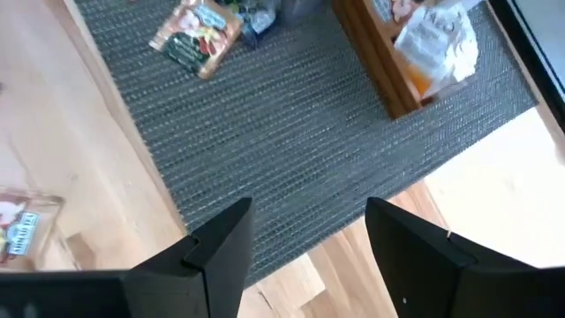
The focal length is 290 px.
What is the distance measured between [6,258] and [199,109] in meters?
0.192

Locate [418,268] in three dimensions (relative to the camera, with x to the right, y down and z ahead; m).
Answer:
(0.033, 0.028, 0.073)

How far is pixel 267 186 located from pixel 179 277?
23.8cm

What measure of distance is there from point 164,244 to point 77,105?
0.477ft

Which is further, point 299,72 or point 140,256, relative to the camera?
point 299,72

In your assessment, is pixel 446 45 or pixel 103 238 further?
pixel 446 45

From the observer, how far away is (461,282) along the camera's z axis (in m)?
0.058

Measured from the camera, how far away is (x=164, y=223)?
25.8cm

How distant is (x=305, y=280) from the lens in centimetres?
28.1

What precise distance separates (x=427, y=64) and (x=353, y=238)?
0.630ft

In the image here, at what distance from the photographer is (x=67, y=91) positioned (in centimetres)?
25.4

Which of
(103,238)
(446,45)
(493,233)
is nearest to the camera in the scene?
(103,238)

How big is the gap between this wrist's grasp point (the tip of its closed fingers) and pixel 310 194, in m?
0.188

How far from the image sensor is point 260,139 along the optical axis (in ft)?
0.958

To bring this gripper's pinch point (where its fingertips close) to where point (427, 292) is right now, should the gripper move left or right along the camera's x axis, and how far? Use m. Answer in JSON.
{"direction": "right", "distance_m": 0.024}

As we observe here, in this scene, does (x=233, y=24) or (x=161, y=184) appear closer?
(x=161, y=184)

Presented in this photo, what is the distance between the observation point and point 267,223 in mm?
281

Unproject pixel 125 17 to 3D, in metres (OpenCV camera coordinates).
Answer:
(-0.155, -0.137, 0.276)

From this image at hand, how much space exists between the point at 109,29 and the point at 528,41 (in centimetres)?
51.2

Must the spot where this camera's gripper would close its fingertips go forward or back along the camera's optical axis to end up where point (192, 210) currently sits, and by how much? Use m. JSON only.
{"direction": "forward", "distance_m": 0.156}

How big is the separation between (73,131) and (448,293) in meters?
0.296

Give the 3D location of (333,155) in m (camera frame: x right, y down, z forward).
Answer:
(0.049, -0.005, 0.310)

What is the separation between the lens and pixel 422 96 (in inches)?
11.73

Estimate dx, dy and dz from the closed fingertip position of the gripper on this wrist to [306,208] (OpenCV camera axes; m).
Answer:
(0.009, 0.032, 0.184)

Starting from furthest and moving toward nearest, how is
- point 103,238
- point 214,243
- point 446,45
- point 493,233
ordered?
1. point 493,233
2. point 446,45
3. point 103,238
4. point 214,243

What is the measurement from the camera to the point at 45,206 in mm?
237

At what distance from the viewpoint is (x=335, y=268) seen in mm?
291
